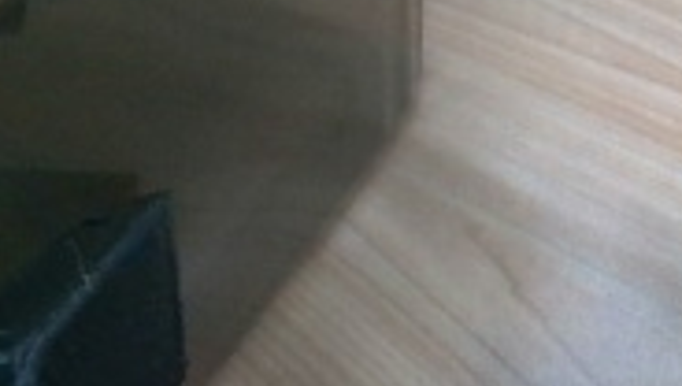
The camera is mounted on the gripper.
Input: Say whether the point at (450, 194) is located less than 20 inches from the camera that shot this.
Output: Yes
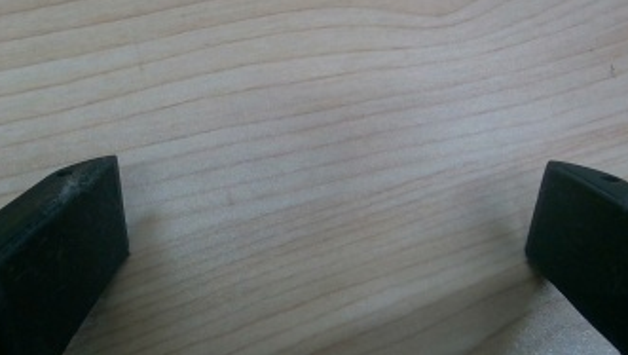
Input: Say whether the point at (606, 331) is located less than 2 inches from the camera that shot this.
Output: No
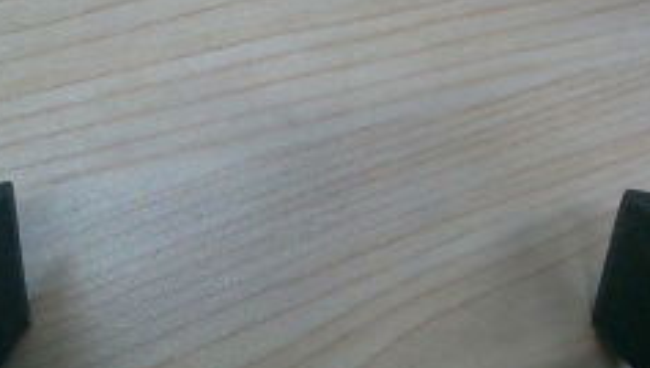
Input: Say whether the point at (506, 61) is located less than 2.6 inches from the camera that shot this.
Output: No
